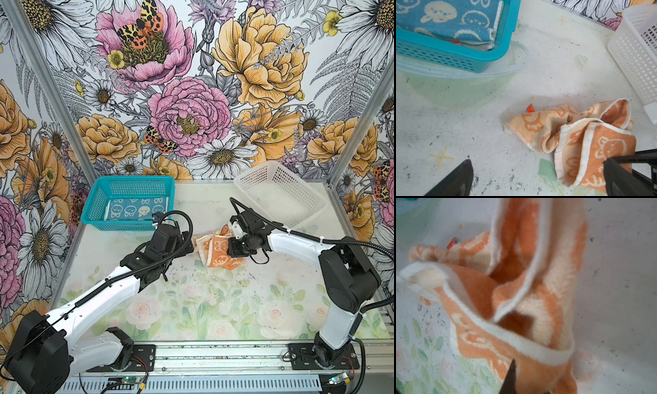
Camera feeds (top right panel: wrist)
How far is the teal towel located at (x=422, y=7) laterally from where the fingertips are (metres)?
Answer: Left by 0.205 meters.
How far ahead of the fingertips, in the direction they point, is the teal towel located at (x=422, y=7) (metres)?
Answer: 0.214 meters.
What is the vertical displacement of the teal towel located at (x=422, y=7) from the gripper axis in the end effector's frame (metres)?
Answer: Up by 0.106 meters.
